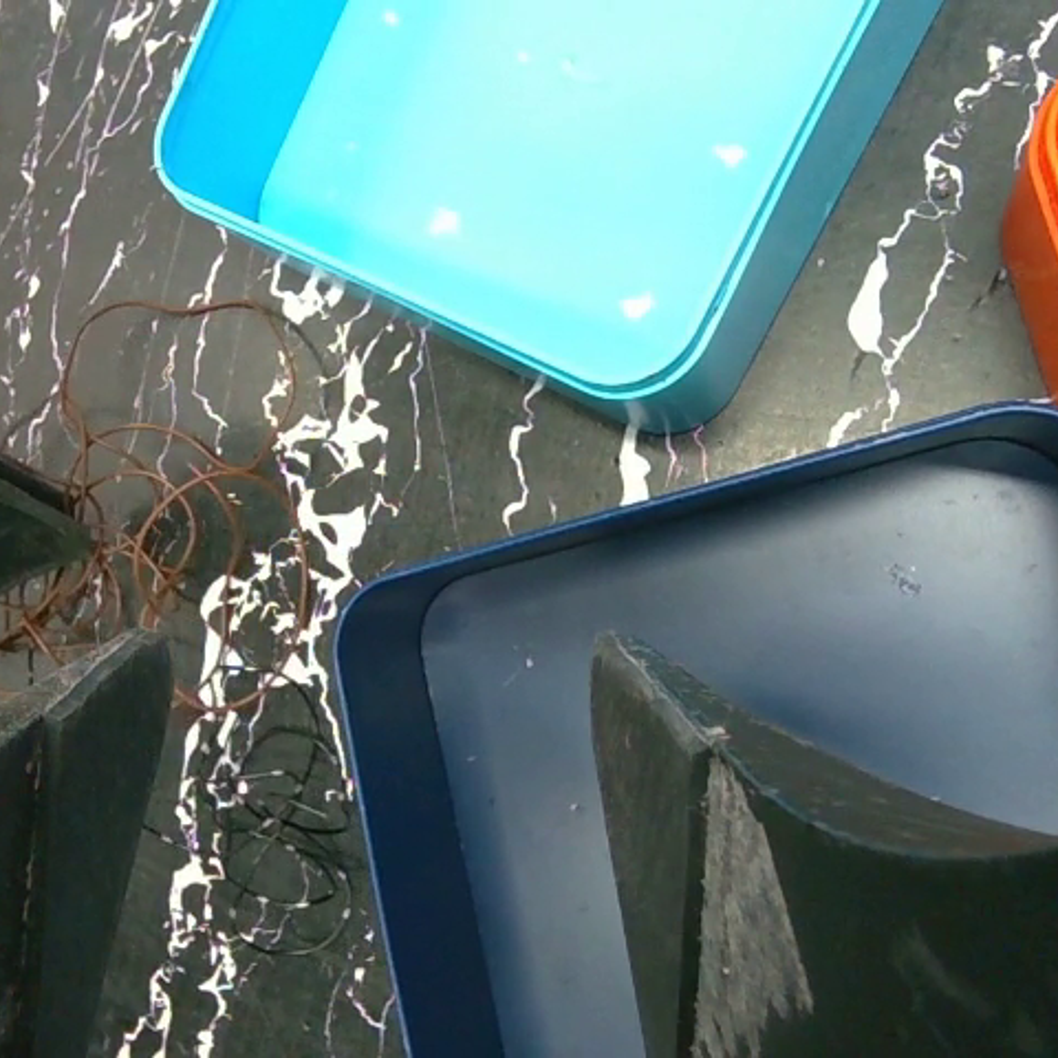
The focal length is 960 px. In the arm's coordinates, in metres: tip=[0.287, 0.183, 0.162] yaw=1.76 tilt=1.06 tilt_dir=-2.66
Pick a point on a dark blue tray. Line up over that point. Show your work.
Dark blue tray: at (904, 589)
Going straight down, the gripper lands at: (617, 648)
Offset right in the picture: about 0.076 m
Offset up in the picture: about 0.015 m
Picture right, in the arm's axes = (cos(yaw), sin(yaw)) = (cos(1.76), sin(1.76)) = (-0.188, 0.982)
Picture up, in the arm's axes = (-sin(yaw), cos(yaw)) = (-0.982, -0.188)
Move = offset right * picture right + offset up * picture up = 0.076 * (-0.188, 0.982) + 0.015 * (-0.982, -0.188) = (-0.029, 0.072) m
Goal = tip + move = (0.287, 0.183) + (-0.029, 0.072) = (0.258, 0.255) m
Distance to move = sqrt((-0.029)^2 + 0.072^2) = 0.078 m
Lined up before the move (within 0.02 m)? 0.078 >= 0.02, so no
